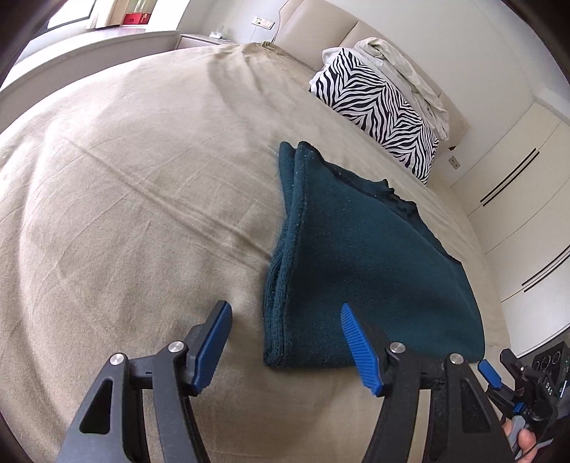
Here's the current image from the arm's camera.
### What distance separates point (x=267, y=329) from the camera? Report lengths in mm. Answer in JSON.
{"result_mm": 129}

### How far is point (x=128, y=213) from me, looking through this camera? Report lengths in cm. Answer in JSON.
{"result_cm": 11.8}

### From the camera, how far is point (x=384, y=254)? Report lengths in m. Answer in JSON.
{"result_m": 0.228}

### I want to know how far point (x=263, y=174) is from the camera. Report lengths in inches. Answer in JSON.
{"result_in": 8.3}

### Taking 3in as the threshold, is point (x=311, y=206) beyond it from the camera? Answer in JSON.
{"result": true}

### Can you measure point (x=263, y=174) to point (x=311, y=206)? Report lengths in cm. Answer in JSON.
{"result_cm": 5.9}

